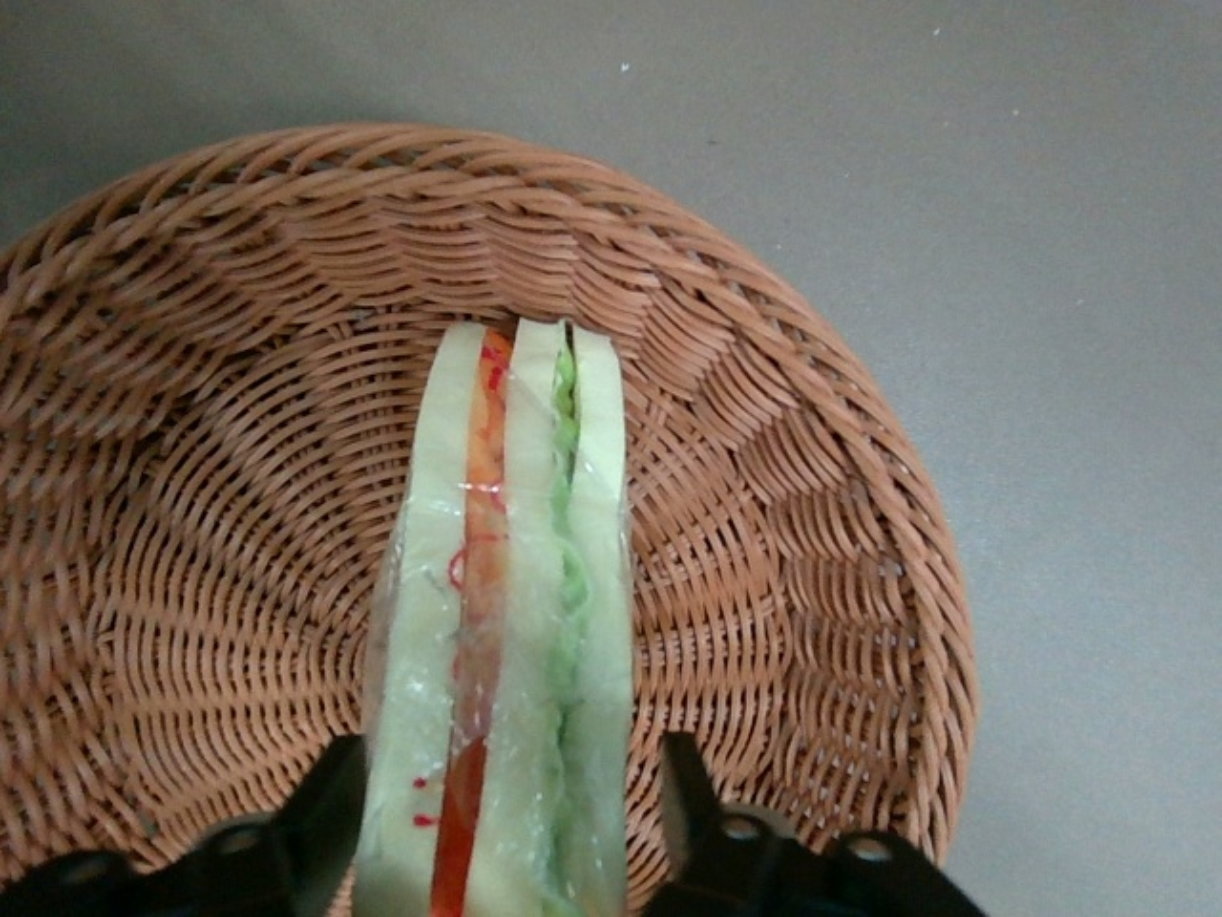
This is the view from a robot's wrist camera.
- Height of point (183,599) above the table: 1.5 cm
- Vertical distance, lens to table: 23.1 cm
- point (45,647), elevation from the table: 2.3 cm
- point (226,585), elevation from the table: 1.6 cm
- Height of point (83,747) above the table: 1.9 cm
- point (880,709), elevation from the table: 4.1 cm
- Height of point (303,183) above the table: 5.3 cm
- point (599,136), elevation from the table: 0.0 cm
